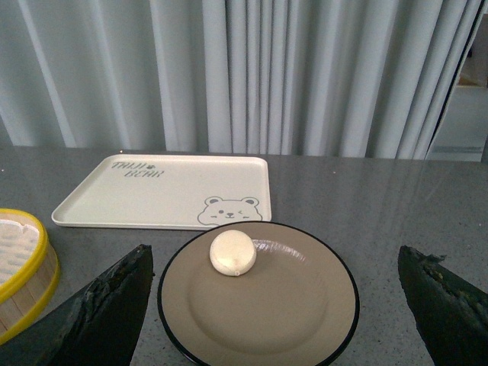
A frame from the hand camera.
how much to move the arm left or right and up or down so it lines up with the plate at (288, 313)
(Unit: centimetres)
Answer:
That's 4.2 cm to the right and 22.8 cm down.
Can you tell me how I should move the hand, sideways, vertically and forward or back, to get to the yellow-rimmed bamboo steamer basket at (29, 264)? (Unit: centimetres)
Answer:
Roughly 25.4 cm to the left, 18.0 cm down and 17.6 cm forward.
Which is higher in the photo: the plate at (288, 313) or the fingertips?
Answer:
In the photo, the fingertips appear higher than the plate at (288, 313).
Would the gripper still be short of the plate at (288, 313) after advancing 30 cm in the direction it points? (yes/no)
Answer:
no
